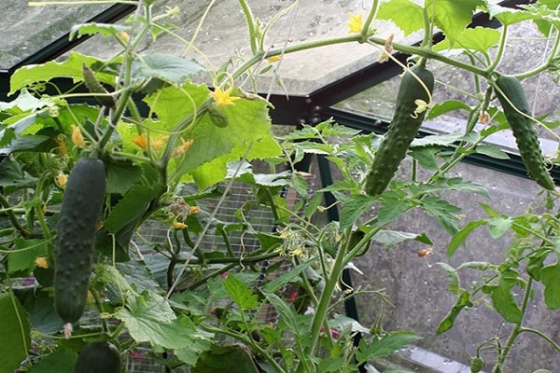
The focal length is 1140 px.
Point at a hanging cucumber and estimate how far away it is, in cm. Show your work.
Position in the image: (77, 238)
Edge pixels: (65, 331), (90, 158)
Size in the image = √((90 − 65)² + (331 − 158)²) = 175 px
Physical size ≈ 16.1 cm
Distance from the camera = focal length × physical size / size in the image = 1140 × 16.1 / 175 = 104.9 cm
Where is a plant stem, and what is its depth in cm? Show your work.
Position in the image: (514, 330)
Edge pixels: (497, 372), (532, 278)
Size in the image = √((532 − 497)² + (372 − 278)²) = 100 px
Physical size ≈ 14.6 cm
Distance from the camera = focal length × physical size / size in the image = 1140 × 14.6 / 100 = 166.4 cm
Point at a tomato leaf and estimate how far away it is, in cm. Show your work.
Position in the image: (507, 297)
Edge pixels: (504, 272), (510, 322)
Size in the image = √((510 − 504)² + (322 − 272)²) = 50 px
Physical size ≈ 6.8 cm
Distance from the camera = focal length × physical size / size in the image = 1140 × 6.8 / 50 = 155.0 cm
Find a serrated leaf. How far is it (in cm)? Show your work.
Position in the image: (55, 72)
Edge pixels: (10, 77), (114, 75)
Size in the image = √((114 − 10)² + (77 − 75)²) = 104 px
Physical size ≈ 10.3 cm
Distance from the camera = focal length × physical size / size in the image = 1140 × 10.3 / 104 = 112.9 cm
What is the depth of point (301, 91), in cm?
211.8
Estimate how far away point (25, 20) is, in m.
2.160
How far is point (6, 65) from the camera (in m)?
2.164
